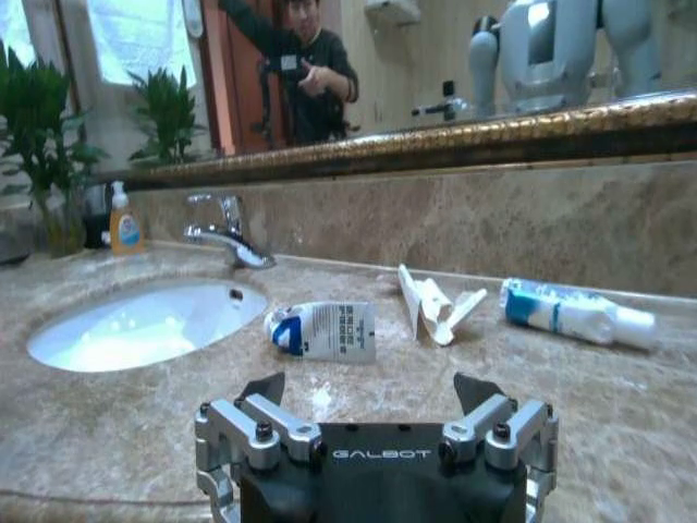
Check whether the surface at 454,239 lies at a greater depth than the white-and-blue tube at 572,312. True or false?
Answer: True.
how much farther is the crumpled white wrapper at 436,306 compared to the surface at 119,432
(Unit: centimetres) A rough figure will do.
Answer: 8 cm.
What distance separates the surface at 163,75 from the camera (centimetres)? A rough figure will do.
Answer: 131 cm.
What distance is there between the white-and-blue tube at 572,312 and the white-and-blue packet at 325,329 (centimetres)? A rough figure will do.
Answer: 26 cm.
